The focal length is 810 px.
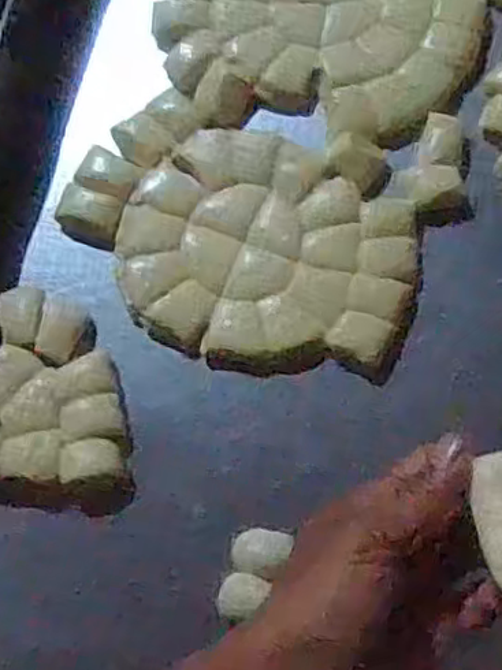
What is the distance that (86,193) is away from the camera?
1.967 feet

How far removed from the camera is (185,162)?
0.596m

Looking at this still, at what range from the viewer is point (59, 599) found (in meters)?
0.538

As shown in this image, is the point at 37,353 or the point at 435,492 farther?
the point at 37,353

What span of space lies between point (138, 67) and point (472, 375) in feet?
1.092

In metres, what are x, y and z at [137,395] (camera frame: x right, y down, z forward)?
(-0.074, 0.041, 0.559)

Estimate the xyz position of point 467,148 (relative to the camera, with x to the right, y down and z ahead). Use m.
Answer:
(0.160, -0.137, 0.587)

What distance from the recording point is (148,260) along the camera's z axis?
58.3 cm

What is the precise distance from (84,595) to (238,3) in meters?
0.434

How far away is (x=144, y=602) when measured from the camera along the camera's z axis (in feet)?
1.760

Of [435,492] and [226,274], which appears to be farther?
[226,274]

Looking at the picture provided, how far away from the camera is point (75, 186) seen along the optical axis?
1.967 ft

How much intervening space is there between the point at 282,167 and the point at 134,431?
0.211m

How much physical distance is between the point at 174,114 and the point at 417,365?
25.8 cm

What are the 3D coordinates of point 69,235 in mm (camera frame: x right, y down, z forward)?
(-125, -69, 594)

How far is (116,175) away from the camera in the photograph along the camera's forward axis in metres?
0.603

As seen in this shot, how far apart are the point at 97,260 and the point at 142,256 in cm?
3.2

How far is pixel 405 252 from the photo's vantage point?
564 millimetres

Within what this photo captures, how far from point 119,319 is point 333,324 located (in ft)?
0.479

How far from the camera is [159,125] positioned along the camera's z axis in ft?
2.011

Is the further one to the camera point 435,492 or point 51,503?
point 51,503
